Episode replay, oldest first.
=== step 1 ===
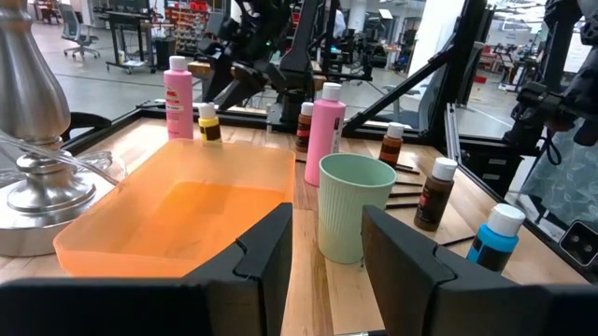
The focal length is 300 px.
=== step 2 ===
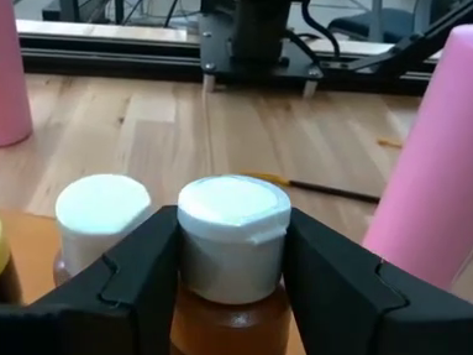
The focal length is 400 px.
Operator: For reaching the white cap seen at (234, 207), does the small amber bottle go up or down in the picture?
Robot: up
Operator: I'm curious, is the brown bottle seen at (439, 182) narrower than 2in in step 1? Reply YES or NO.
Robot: YES
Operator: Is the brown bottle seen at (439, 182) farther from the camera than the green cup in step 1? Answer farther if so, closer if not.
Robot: farther
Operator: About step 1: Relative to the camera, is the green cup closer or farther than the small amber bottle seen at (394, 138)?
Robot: closer
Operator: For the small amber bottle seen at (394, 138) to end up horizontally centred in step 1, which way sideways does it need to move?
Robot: left
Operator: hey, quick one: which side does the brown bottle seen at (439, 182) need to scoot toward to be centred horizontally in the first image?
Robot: left
